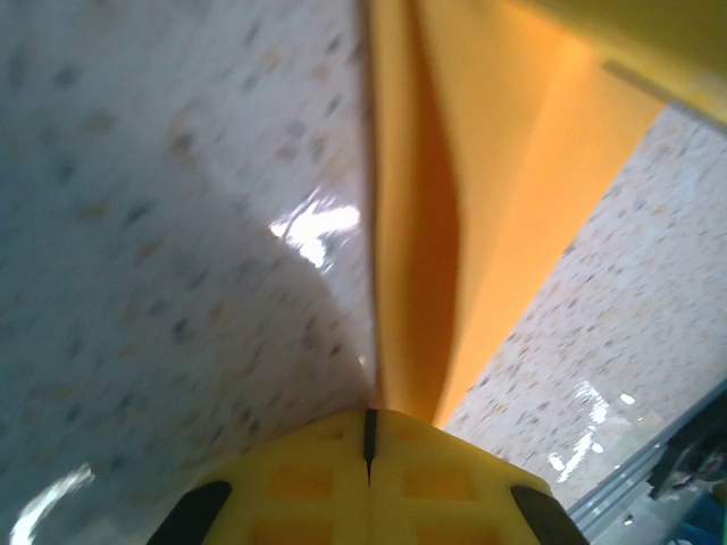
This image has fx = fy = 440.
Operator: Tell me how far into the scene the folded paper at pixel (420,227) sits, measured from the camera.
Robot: Approximately 75 millimetres
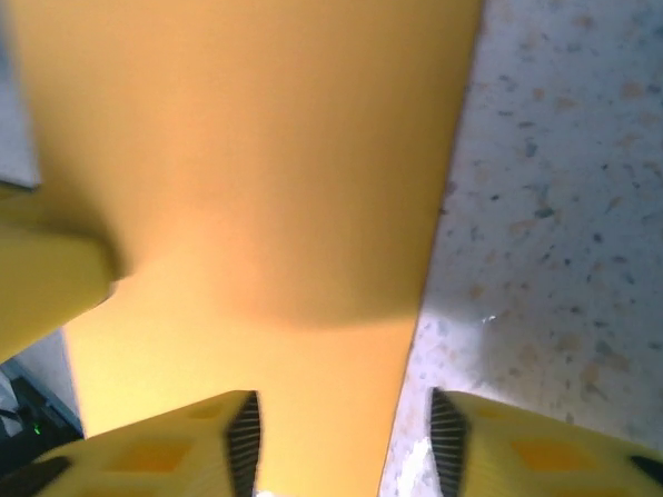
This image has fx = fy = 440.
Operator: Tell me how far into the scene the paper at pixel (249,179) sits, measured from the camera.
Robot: Approximately 104 millimetres
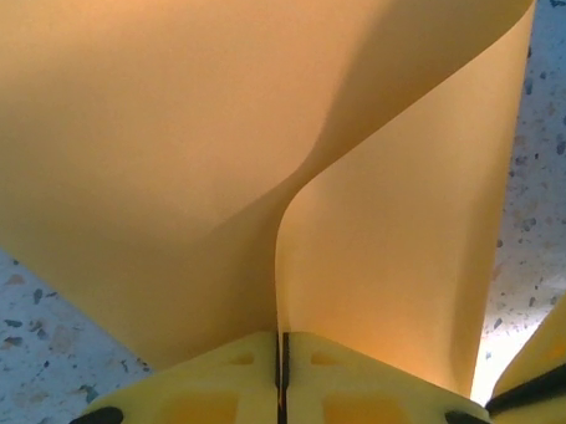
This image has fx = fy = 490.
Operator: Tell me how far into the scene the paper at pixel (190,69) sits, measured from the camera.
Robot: Approximately 79 millimetres
